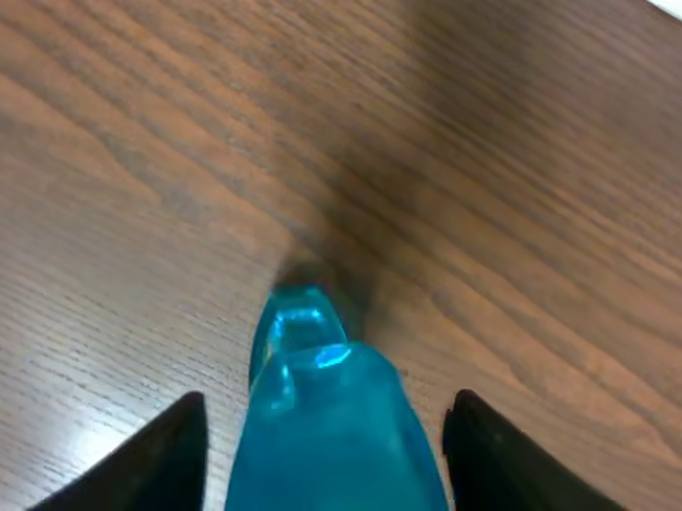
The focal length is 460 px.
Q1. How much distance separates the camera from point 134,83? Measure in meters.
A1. 0.182

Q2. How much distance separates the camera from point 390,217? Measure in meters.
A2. 0.202

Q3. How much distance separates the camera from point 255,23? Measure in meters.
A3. 0.189

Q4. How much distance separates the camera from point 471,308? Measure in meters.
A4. 0.209

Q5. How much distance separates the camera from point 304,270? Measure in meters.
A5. 0.197

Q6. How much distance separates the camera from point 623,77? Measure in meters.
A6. 0.217

